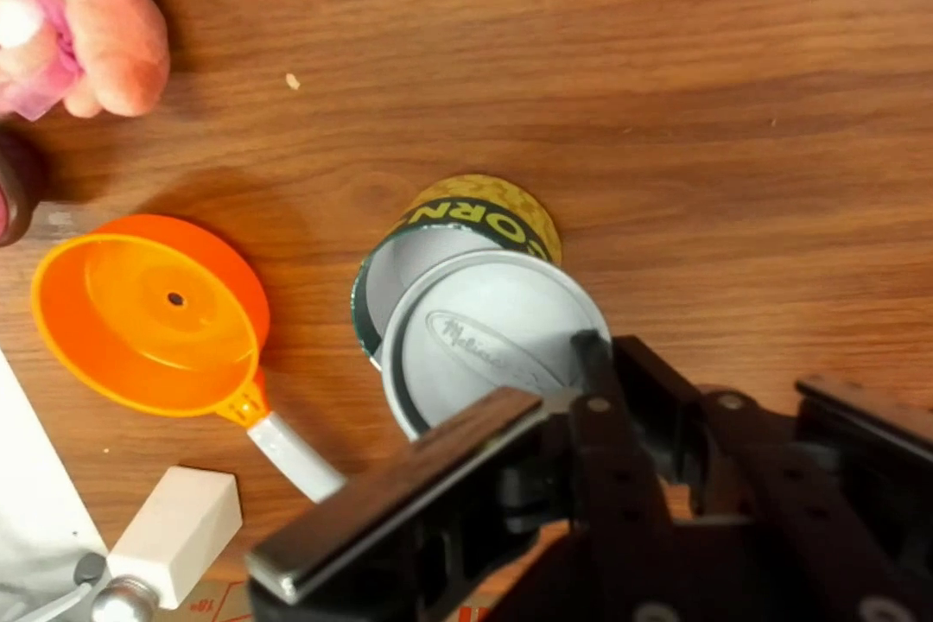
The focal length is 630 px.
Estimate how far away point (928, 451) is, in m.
0.104
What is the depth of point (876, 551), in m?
0.078
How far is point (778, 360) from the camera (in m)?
0.246
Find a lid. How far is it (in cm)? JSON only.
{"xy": [490, 316], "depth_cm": 17.0}
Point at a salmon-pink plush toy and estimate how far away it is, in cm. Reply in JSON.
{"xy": [75, 53], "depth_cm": 20.8}
